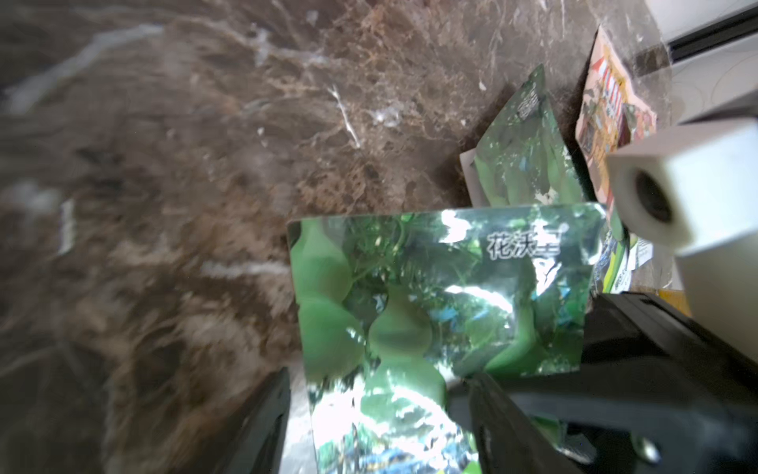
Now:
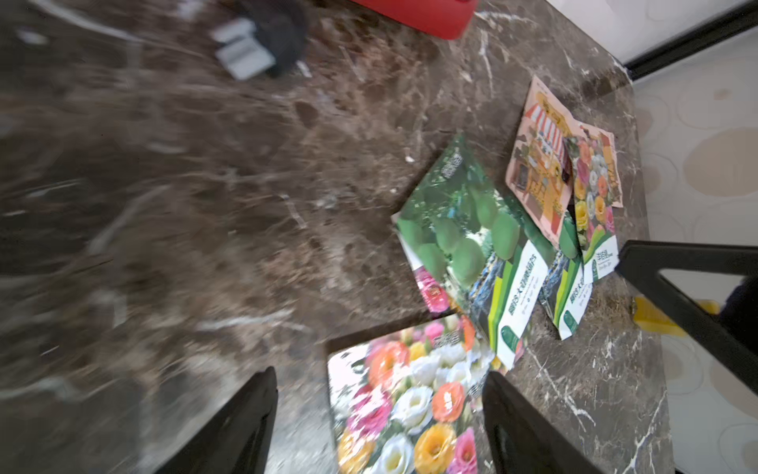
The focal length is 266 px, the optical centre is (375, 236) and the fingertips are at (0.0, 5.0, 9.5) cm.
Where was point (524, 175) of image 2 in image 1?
[590, 136]
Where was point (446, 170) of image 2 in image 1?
[522, 109]
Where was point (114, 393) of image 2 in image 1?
[58, 369]
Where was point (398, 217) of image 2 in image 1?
[472, 156]
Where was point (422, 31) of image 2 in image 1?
out of view
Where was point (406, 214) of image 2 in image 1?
[481, 154]
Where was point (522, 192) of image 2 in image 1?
[588, 155]
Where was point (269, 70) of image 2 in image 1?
out of view
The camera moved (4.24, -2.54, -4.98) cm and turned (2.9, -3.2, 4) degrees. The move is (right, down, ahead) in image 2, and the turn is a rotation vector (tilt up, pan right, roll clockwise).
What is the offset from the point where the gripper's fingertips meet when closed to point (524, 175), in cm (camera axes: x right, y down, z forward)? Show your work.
In image 1: (590, 136)
Lens distortion: small
With the camera's turn undone = (590, 136) rotated by (-2.9, 3.2, -4) degrees = (604, 131)
Shift in x = 604 - 524 = 80 px
Pixels from centre = 604 - 375 = 229 px
Depth = (focal length × move right - pixels from centre × move ahead) / shift = (266 × 4.24 - 229 × (-4.98)) / 80 = (1127.84 - (-1140.42)) / 80 = 2268.26 / 80 = 28.4 cm
Right of the camera ≈ 15.9 cm
Down from the camera ≈ -6.0 cm
Offset = (right, down, depth) - fingertips = (15.9, -6.0, 28.4) - (0.0, 5.0, 9.5) = (15.9, -11.0, 18.9) cm
Between the fingers? no
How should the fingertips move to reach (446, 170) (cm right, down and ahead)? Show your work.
In image 1: (522, 109)
Lens distortion: small
With the camera's turn undone = (522, 109) rotated by (-2.9, 3.2, -4) degrees = (529, 111)
Shift in x = 529 - 446 = 83 px
Pixels from centre = 529 - 375 = 154 px
Depth = (focal length × move right - pixels from centre × move ahead) / shift = (266 × 4.24 - 154 × (-4.98)) / 83 = (1127.84 - (-766.92)) / 83 = 1894.76 / 83 = 22.8 cm
Right of the camera ≈ 6.1 cm
Down from the camera ≈ -5.3 cm
Offset = (right, down, depth) - fingertips = (6.1, -5.3, 22.8) - (0.0, 5.0, 9.5) = (6.1, -10.3, 13.3) cm
Between the fingers? no
